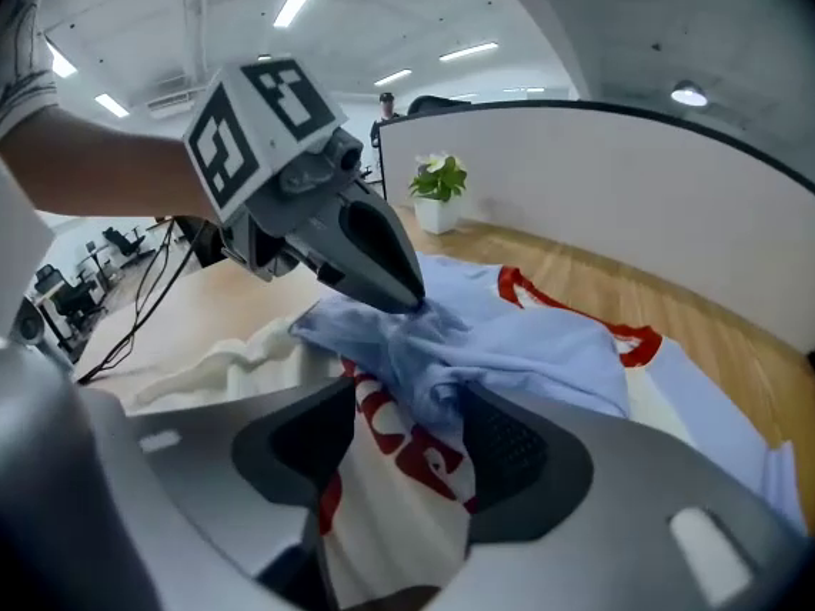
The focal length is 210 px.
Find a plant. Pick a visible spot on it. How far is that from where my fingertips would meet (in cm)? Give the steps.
Where the fingertips would meet: at (398, 378), depth ≈ 10.7 cm
Plant: at (441, 177), depth ≈ 32.9 cm
Ahead = object depth − fingertip depth = 32.9 − 10.7 = 22.2 cm
Right of the fingertips ≈ 5.6 cm
Down from the fingertips ≈ -21.4 cm
Distance = √(ahead² + right² + down²) = √(22.2² + 5.6² + (-21.4)²) = 31.3 cm
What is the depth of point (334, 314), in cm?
18.9
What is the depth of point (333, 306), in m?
0.203
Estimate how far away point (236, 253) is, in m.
0.117
